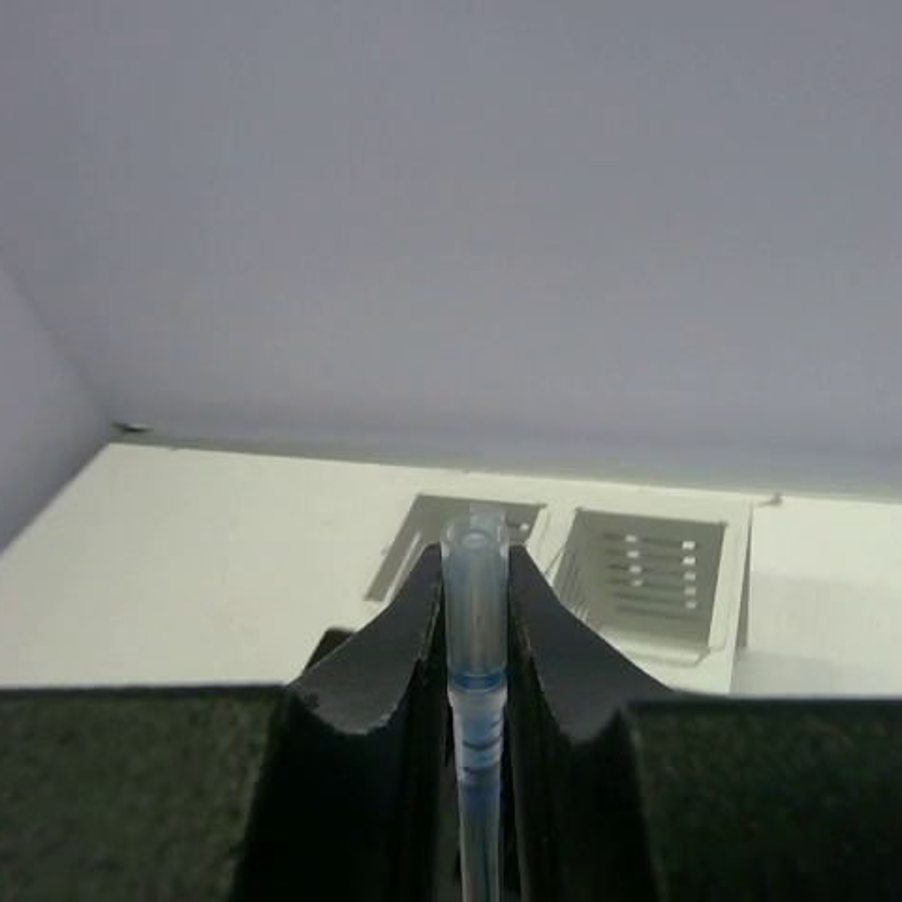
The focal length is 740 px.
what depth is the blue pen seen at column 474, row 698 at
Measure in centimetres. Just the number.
12.7

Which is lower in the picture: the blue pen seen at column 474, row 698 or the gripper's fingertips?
the blue pen seen at column 474, row 698

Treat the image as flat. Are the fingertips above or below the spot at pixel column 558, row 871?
above

